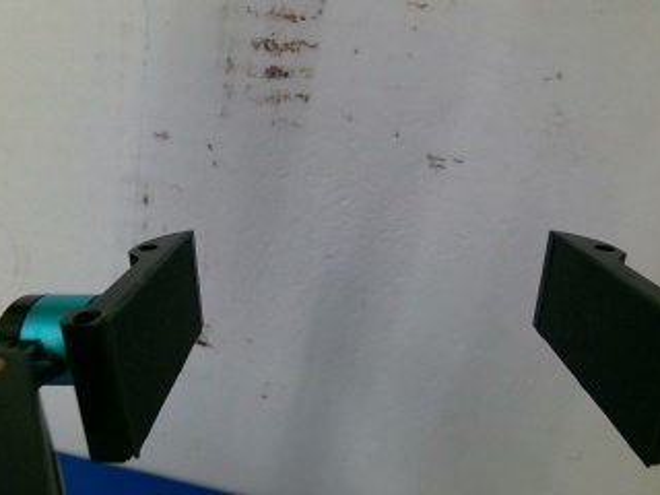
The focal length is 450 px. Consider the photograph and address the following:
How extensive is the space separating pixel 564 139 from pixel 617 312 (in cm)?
13.3

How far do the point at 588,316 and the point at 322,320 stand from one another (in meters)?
0.143

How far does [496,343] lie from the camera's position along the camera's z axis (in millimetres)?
214

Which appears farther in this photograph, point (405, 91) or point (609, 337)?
point (405, 91)

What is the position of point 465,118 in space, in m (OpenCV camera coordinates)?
(0.058, -0.056, 0.193)

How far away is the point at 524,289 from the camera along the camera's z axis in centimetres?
20.7

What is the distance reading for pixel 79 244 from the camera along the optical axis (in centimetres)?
22.3

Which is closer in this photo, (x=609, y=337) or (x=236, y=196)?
(x=609, y=337)

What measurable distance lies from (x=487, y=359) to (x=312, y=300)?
0.294 feet

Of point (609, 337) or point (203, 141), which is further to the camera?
point (203, 141)

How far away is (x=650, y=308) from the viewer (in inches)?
2.90

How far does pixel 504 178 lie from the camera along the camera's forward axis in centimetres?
19.7

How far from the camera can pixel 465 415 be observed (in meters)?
0.224

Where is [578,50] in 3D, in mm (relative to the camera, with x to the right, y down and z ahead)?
(103, -81, 183)

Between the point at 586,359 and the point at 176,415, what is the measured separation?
0.212 m

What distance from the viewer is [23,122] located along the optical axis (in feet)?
0.696

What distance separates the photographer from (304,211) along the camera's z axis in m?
0.208
